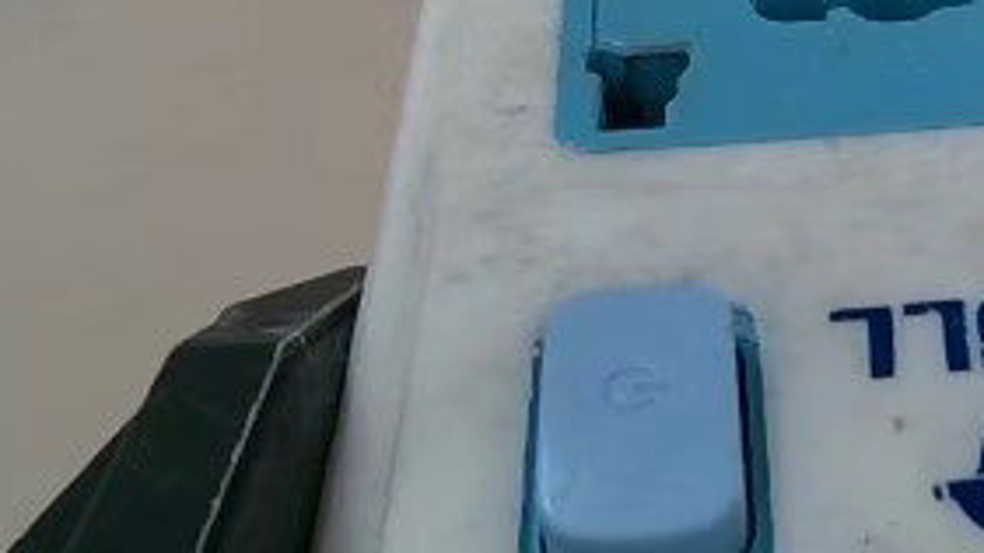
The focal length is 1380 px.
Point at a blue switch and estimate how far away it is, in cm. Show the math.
Location: (635, 505)
Edge pixels: (534, 439), (751, 439)
Apparent size = 751 - 534 = 217 px
Real size ≈ 1.1 cm
Distance = focal length * real size / apparent size = 1380 * 1.1 / 217 = 7.0 cm
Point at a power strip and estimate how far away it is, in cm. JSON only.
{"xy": [856, 512], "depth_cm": 6.9}
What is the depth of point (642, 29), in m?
0.102
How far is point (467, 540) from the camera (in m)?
0.069
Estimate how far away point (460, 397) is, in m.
0.076
